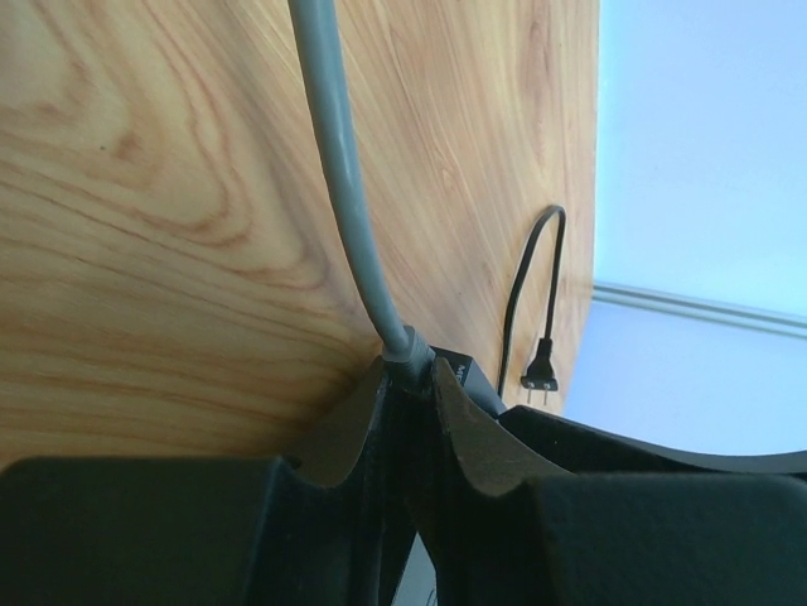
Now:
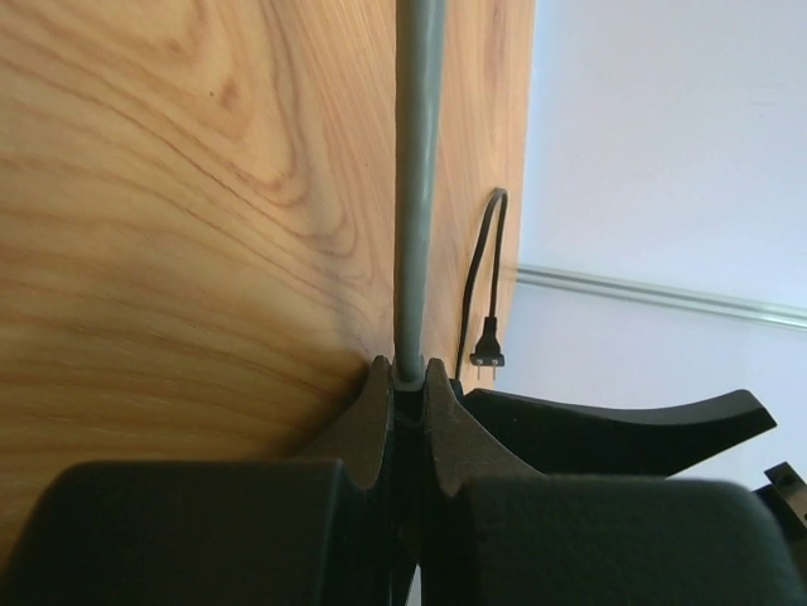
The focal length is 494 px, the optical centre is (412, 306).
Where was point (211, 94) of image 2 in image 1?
[101, 148]
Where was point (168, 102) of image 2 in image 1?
[43, 161]
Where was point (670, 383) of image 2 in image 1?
[766, 417]
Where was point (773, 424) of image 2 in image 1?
out of view
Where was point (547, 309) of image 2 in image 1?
[626, 330]
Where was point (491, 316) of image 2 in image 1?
[546, 338]
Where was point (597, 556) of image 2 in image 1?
on the gripper
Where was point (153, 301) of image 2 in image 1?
[36, 343]
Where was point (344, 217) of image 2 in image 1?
[307, 250]
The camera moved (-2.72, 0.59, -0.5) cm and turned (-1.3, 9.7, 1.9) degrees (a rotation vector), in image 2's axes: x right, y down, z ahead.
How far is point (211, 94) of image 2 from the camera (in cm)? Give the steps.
In image 1: (101, 148)
Lens distortion: small
Without the rotation = (101, 148) rotated by (1.3, -9.7, -1.9) degrees = (-41, 126)
Shift in x = -41 - 211 = -252 px
Pixels from centre = -41 - 412 = -453 px
Depth = (focal length · move right - pixels from centre · move ahead) / shift = (494 · (-2.72) - (-453) · (-0.5)) / (-252) = (-1343.68 - 226.5) / (-252) = -1570.18 / (-252) = 6.2 cm
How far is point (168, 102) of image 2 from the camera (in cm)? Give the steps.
In image 1: (43, 161)
Lens distortion: small
Without the rotation = (43, 161) rotated by (1.3, -9.7, -1.9) degrees = (-118, 140)
Shift in x = -118 - 168 = -286 px
Pixels from centre = -118 - 412 = -530 px
Depth = (focal length · move right - pixels from centre · move ahead) / shift = (494 · (-2.72) - (-530) · (-0.5)) / (-286) = (-1343.68 - 265) / (-286) = -1608.68 / (-286) = 5.6 cm
